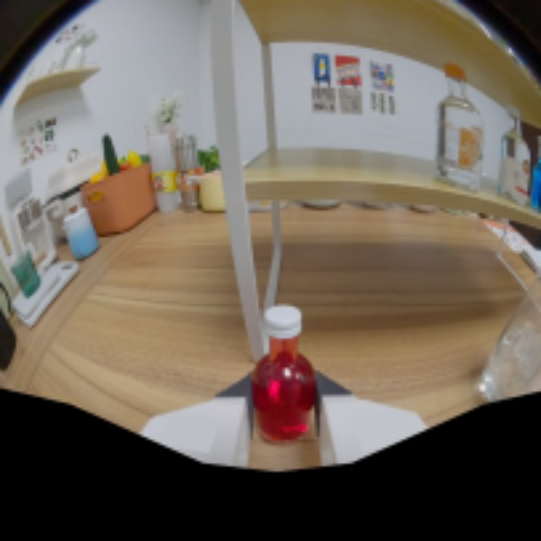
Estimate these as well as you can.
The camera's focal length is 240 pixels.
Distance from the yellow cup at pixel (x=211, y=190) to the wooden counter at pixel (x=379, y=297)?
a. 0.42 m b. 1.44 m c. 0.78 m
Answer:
a
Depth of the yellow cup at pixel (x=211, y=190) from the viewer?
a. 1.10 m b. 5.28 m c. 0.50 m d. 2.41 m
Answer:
c
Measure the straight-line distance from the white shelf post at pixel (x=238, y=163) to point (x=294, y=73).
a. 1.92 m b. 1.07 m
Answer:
a
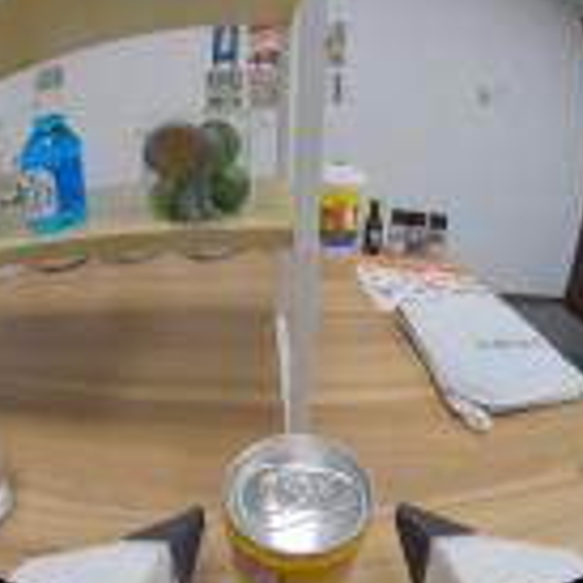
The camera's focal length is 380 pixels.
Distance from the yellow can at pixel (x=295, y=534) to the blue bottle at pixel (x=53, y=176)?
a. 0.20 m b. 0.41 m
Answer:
a
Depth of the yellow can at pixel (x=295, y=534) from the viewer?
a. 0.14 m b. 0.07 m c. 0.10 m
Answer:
c
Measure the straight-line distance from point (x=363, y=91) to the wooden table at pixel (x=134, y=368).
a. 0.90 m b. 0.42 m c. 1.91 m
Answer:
c
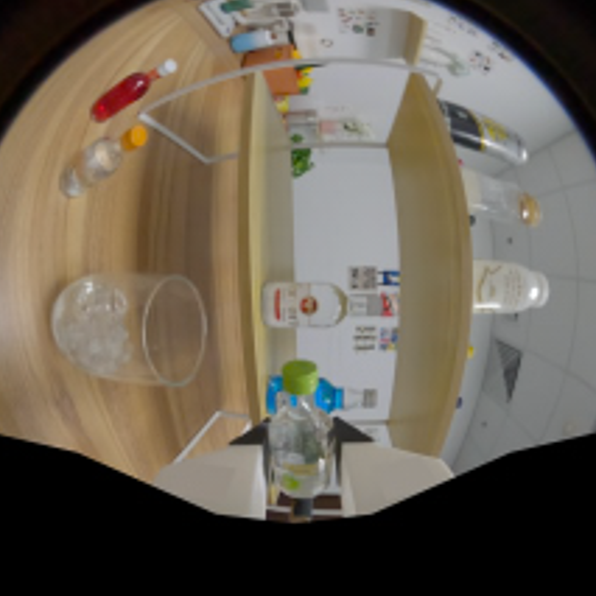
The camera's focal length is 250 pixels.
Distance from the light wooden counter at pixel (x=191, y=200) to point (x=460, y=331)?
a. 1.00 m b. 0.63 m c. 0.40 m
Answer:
c
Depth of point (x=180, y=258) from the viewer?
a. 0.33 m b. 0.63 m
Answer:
a
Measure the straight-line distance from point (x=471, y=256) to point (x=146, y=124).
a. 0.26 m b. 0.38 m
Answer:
b
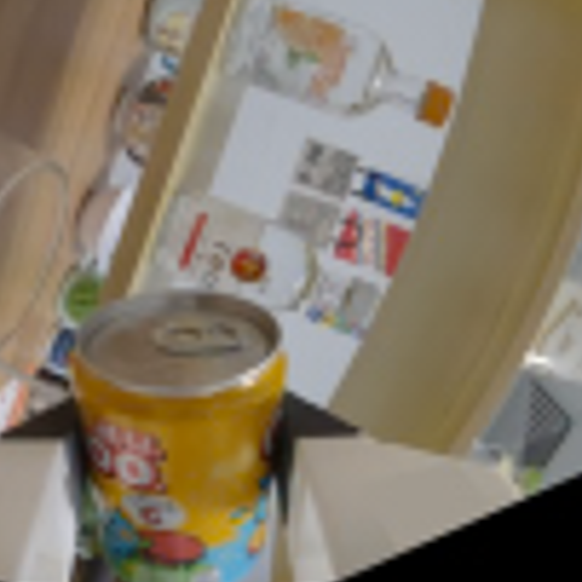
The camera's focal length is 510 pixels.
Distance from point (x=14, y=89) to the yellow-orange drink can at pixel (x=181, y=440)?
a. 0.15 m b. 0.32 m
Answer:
b
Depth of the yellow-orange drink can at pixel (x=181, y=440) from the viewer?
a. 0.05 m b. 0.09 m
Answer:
b
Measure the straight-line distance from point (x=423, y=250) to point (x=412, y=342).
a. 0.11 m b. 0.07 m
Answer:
b
